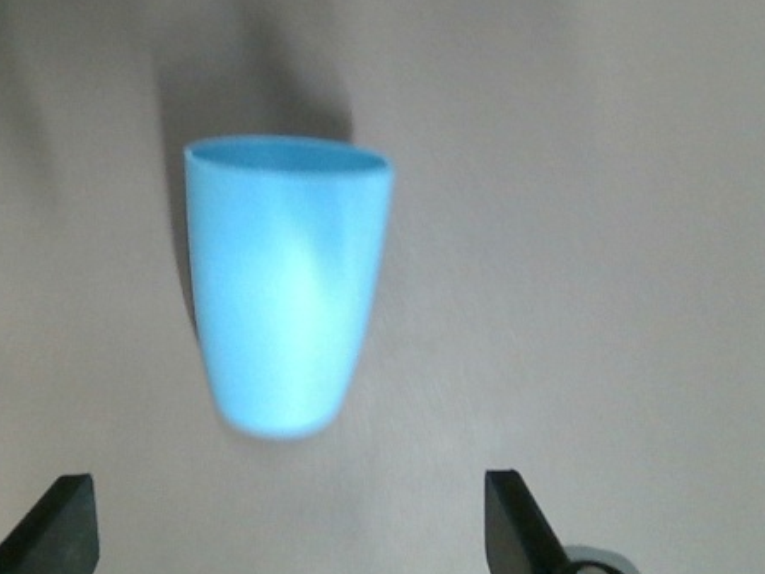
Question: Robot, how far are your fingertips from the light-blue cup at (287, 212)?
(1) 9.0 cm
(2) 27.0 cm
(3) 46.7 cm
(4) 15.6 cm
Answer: 1

